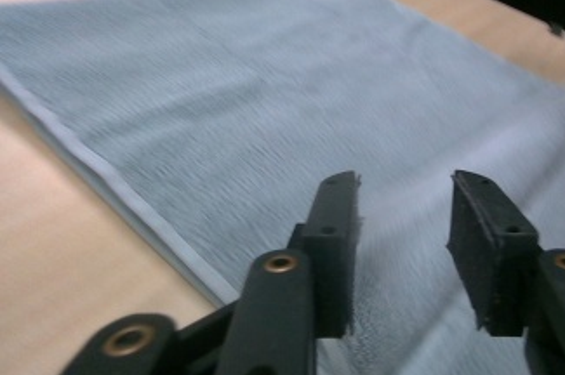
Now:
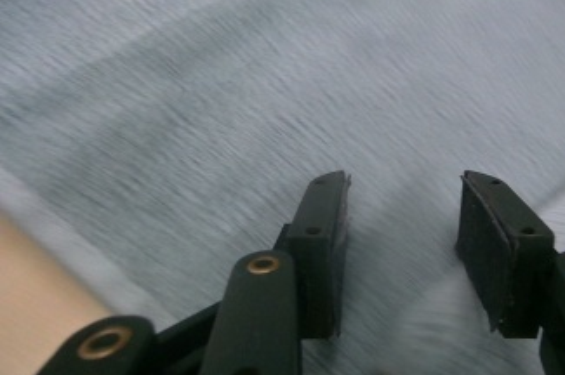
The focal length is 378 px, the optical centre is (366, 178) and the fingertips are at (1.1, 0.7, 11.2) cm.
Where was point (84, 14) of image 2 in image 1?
[147, 88]
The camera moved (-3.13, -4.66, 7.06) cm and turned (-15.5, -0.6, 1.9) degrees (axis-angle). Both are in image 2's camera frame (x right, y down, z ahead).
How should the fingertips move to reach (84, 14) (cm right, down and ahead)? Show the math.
In image 1: (147, 88)
Lens distortion: small
Without the rotation = (147, 88) rotated by (15.5, 0.6, -1.9) degrees = (124, -21)
Disparity in x = 124 - 84 = 40 px
Pixels from centre = 124 - 366 = -242 px
Depth = (focal length · move right - pixels from centre · move ahead) / disparity = (378 · (-3.13) - (-242) · 7.06) / 40 = (-1183.14 - (-1708.52)) / 40 = 525.38 / 40 = 13.1 cm
Right of the camera ≈ -9.9 cm
Down from the camera ≈ -5.8 cm
From the fingertips = (right, down, depth) - fingertips = (-9.9, -5.8, 13.1) - (1.1, 0.7, 11.2) = (-11.0, -6.5, 1.9) cm
Would the fingertips close on that exact spot? no
